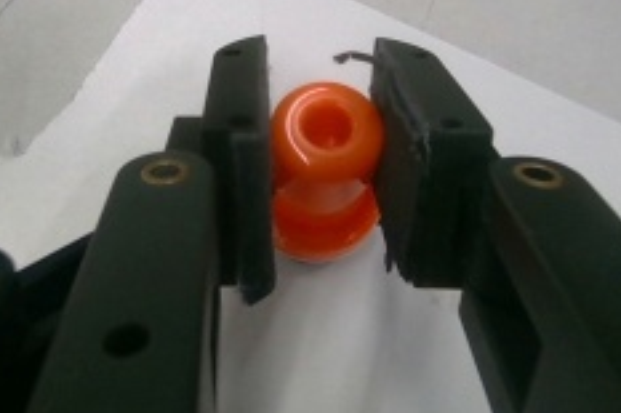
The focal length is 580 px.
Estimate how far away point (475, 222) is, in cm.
7.7
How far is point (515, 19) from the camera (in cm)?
15.1
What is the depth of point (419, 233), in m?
0.081
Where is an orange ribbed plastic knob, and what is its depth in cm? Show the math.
Pixel: (323, 118)
Edges: (327, 83), (327, 259)
Size in pixels = 259 − 83 = 176 px
True size ≈ 3.2 cm
Depth = focal length × true size ÷ size in pixels = 580 × 3.2 ÷ 176 = 10.5 cm
